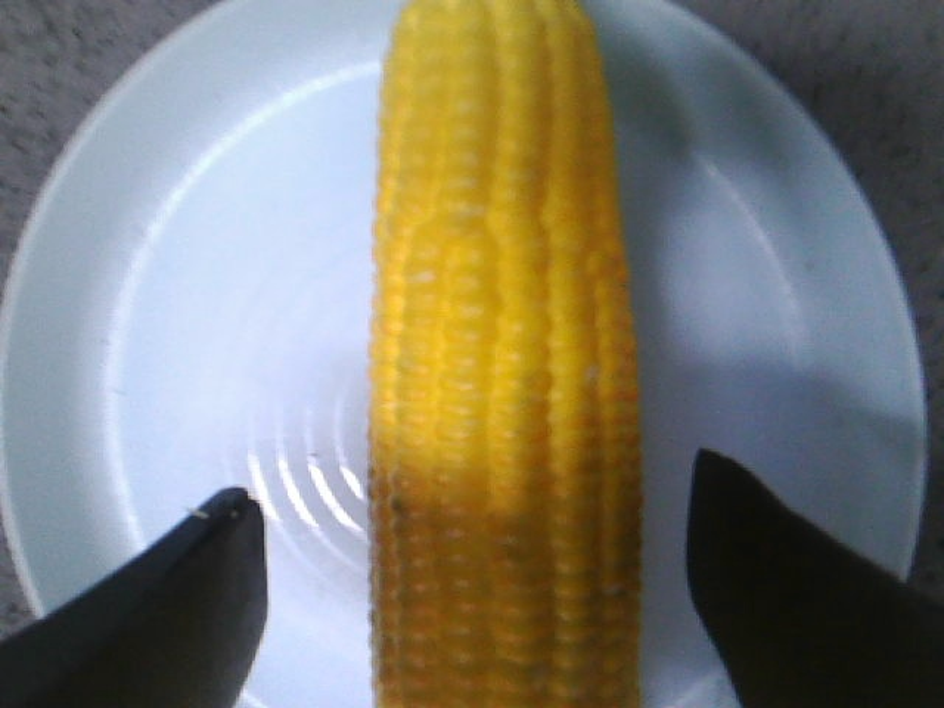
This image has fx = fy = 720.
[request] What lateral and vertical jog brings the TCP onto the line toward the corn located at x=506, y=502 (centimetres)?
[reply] Right by 0.3 centimetres and up by 1.2 centimetres
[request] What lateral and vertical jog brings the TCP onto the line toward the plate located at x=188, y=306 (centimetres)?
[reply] Left by 6.7 centimetres and up by 1.9 centimetres
